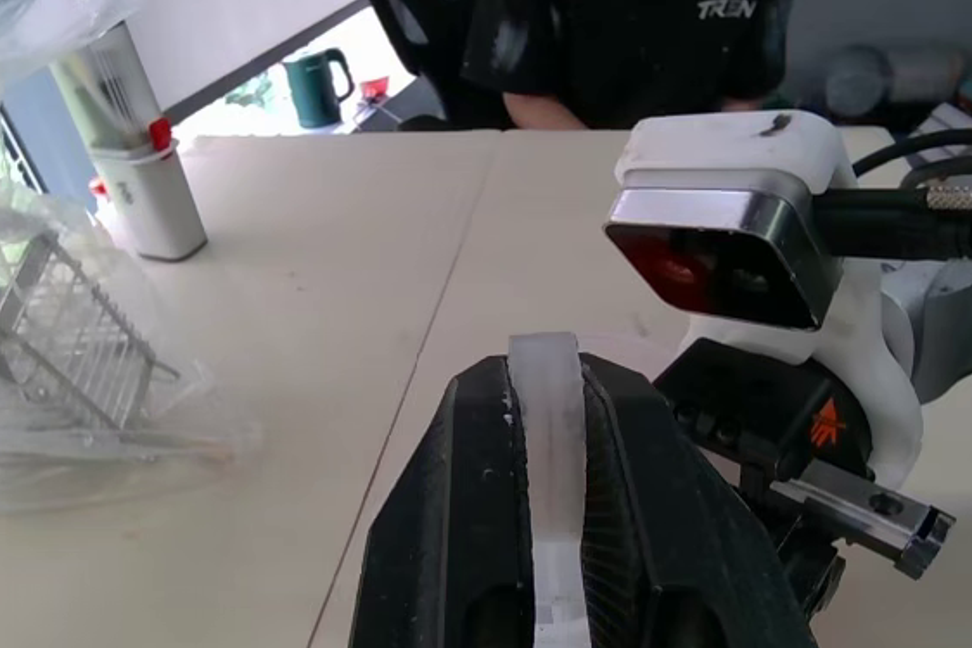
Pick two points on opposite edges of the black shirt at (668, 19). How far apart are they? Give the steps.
Physical size ≈ 41.5 cm
Edges: (474, 19), (786, 19)
Apparent size = 786 − 474 = 312 px
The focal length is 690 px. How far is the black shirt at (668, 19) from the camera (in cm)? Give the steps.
Depth = focal length × physical size / apparent size = 690 × 41.5 / 312 = 91.8 cm
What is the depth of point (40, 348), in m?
0.322
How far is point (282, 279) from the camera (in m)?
0.538
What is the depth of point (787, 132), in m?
0.137
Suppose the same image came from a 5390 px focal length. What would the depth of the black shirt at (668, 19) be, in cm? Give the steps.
Depth = focal length × physical size / apparent size = 5390 × 41.5 / 312 = 716.9 cm
